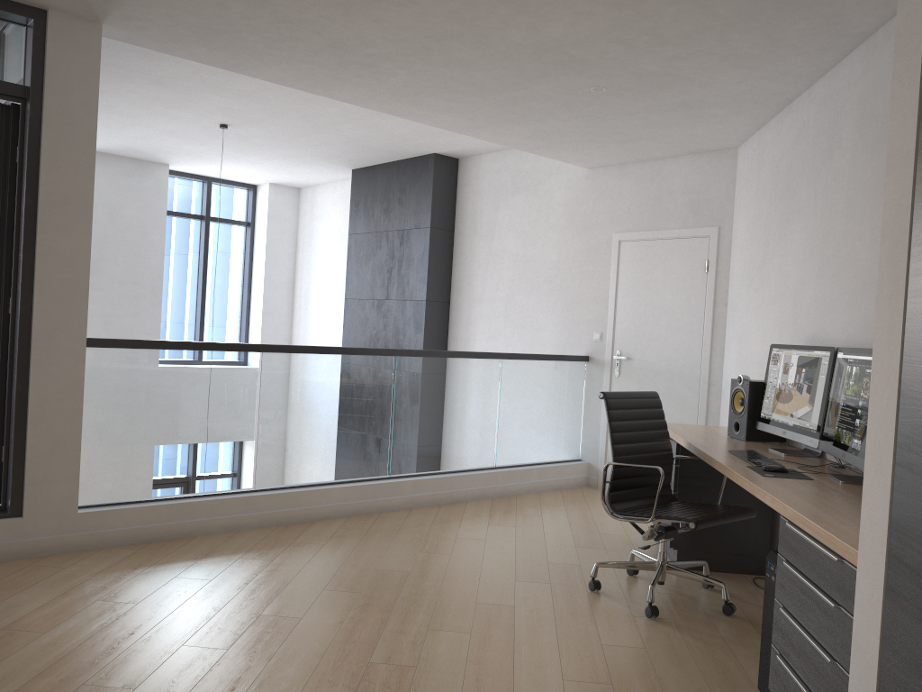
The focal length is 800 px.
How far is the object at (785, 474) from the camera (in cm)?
329.8
